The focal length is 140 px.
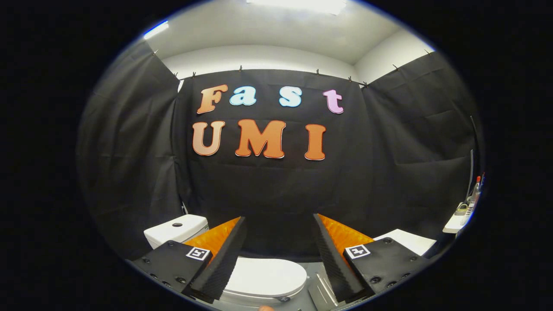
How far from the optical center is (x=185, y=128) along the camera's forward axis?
1138mm

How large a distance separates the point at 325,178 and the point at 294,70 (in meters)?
1.436

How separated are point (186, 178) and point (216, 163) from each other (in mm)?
384

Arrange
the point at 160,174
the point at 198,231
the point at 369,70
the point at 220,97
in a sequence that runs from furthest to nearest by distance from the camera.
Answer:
the point at 369,70
the point at 220,97
the point at 160,174
the point at 198,231

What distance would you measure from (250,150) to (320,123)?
2.171ft

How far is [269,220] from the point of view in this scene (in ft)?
3.713

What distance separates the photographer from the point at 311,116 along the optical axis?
119.0cm

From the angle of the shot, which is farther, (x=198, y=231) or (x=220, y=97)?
(x=220, y=97)

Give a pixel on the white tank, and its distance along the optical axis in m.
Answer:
(175, 229), 0.459 m

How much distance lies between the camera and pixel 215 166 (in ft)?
3.708

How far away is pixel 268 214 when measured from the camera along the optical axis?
3.712ft

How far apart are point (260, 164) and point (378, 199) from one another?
1212 mm

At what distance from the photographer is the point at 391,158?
3.516ft

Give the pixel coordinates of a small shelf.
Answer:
(457,219)

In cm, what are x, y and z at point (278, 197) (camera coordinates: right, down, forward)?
(-1.9, 34.0, 113.7)

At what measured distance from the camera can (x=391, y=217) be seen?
100.8 centimetres

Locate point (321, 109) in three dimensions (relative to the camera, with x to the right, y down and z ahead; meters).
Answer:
(0.378, -0.556, 1.206)

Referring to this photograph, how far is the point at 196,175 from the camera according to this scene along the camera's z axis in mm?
1125
